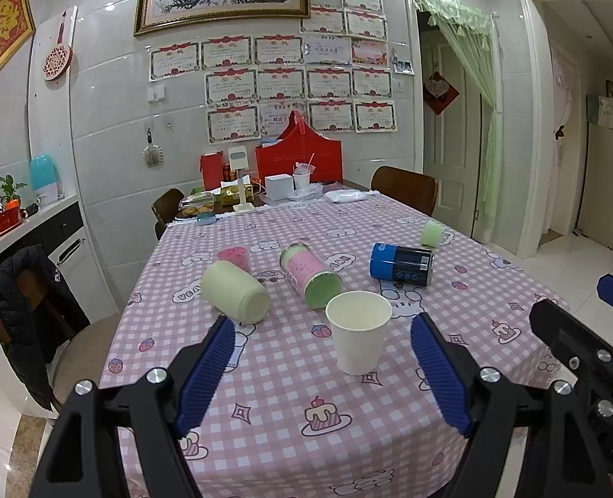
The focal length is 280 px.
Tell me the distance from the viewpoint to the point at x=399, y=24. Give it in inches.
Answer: 50.0 inches from the camera.
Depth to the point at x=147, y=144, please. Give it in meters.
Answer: I'd say 1.216 meters.
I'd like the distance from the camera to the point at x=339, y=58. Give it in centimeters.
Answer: Looks like 130.2 centimeters.
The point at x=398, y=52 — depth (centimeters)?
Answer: 135.4 centimeters, roughly.
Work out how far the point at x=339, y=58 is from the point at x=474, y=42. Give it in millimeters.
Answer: roughly 1196 millimeters
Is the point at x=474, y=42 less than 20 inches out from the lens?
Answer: nope
